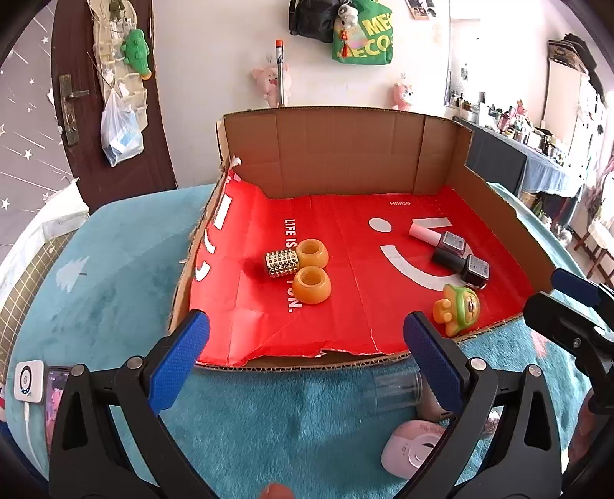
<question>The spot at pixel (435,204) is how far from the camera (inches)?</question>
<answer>13.6in</answer>
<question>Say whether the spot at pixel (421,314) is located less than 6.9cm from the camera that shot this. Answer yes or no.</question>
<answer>no</answer>
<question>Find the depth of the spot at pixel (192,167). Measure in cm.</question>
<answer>131.1cm</answer>
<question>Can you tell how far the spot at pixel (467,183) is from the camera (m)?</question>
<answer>0.293m</answer>
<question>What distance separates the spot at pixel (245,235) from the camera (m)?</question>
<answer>0.257m</answer>
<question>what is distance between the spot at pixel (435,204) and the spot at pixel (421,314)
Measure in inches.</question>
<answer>12.3in</answer>
